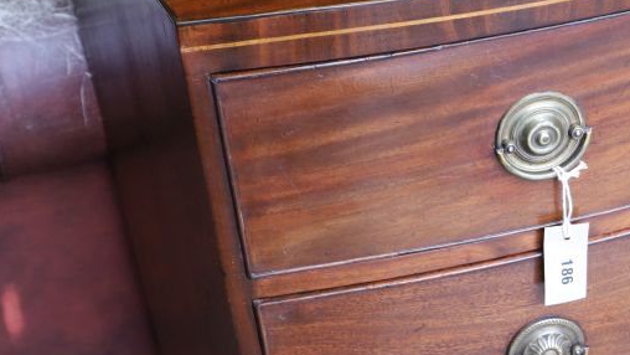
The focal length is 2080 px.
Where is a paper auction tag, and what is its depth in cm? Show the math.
Position in the image: (566, 263)
Edge pixels: (563, 302), (569, 222)
Size in the image = sqrt((569 - 563)^2 + (302 - 222)^2) = 80 px
Real size: about 6.7 cm
Distance from the camera = focal length * real size / size in the image = 2080 * 6.7 / 80 = 174.2 cm
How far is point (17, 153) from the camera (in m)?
2.082
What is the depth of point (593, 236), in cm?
175.2
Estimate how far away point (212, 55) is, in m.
1.550
